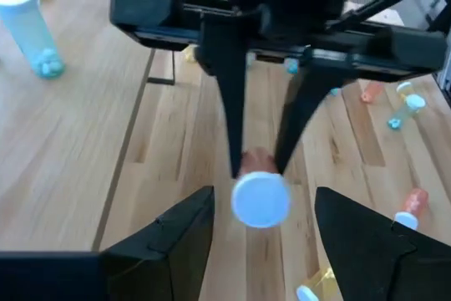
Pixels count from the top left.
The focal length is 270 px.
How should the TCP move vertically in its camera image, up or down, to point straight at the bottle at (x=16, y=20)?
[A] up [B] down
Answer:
A
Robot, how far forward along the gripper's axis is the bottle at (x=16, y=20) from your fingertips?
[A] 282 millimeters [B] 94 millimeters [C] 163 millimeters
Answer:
B
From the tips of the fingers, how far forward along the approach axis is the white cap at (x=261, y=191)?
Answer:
13 millimeters
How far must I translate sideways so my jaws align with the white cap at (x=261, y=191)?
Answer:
Left: 3 millimeters
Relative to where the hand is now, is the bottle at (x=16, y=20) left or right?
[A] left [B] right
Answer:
A
